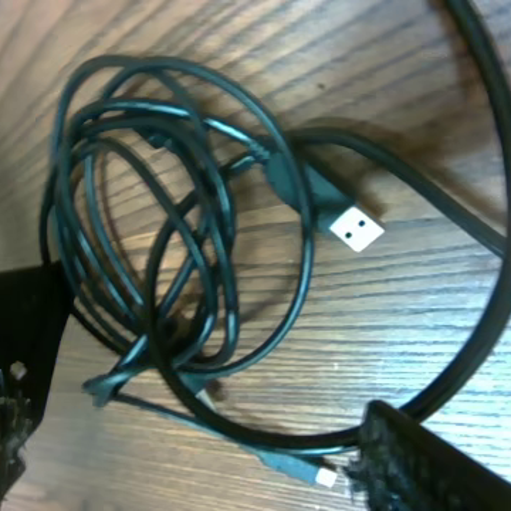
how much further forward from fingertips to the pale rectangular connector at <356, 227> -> 66mm
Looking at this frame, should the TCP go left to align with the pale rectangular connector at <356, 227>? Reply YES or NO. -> NO
